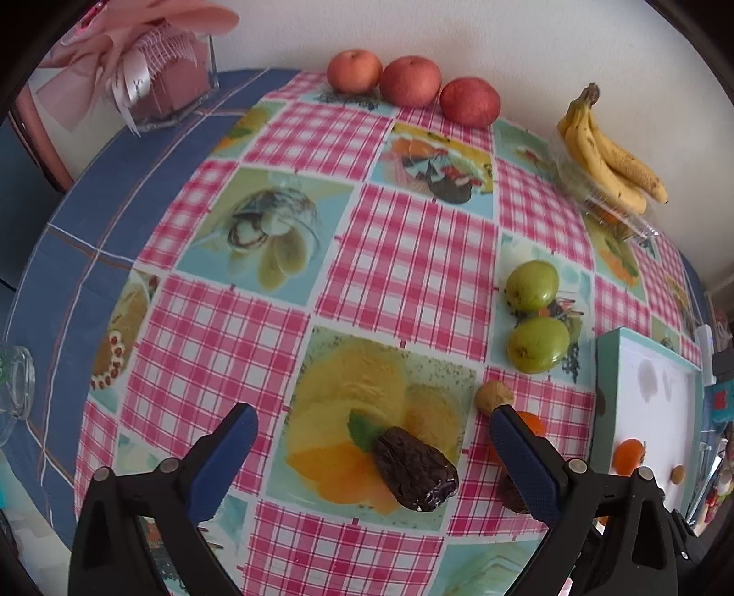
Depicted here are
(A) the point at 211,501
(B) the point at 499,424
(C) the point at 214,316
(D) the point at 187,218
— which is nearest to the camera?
(A) the point at 211,501

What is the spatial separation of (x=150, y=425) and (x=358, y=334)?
0.532ft

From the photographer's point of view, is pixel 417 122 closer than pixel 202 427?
No

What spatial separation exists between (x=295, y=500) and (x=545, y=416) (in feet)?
0.607

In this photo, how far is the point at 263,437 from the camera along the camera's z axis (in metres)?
0.152

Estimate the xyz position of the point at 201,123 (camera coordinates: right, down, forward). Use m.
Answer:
(-0.213, -0.249, 0.237)

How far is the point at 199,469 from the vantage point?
6.2 centimetres

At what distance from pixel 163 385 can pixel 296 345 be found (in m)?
0.101

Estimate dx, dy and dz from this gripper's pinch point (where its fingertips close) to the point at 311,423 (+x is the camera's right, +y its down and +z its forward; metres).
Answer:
(-0.036, 0.026, 0.028)

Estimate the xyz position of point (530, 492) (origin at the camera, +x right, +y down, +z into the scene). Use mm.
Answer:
(51, 54, 68)

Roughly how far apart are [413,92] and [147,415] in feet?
1.327

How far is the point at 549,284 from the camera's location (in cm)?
17.4

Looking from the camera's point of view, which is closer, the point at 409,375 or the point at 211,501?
the point at 211,501

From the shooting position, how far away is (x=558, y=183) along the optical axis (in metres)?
0.255

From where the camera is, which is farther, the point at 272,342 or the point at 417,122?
the point at 417,122

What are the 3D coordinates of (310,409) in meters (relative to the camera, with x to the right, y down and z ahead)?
(-0.037, 0.052, 0.161)

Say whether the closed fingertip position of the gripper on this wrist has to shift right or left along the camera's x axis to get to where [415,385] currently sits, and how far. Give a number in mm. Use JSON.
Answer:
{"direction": "right", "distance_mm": 28}

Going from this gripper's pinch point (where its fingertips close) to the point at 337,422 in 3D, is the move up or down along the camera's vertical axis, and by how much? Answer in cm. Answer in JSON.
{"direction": "down", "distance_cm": 2.5}

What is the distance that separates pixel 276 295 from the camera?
18.1cm

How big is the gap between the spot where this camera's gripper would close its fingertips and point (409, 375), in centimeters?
5.1

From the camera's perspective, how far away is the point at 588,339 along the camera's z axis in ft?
0.666

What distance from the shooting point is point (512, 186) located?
0.795ft

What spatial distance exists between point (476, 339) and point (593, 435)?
0.146m

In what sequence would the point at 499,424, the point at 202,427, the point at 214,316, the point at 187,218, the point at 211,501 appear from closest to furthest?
the point at 211,501 < the point at 499,424 < the point at 202,427 < the point at 214,316 < the point at 187,218

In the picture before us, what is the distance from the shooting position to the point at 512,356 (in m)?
0.172

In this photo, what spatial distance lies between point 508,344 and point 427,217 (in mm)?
118

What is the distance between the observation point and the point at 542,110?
0.268 metres
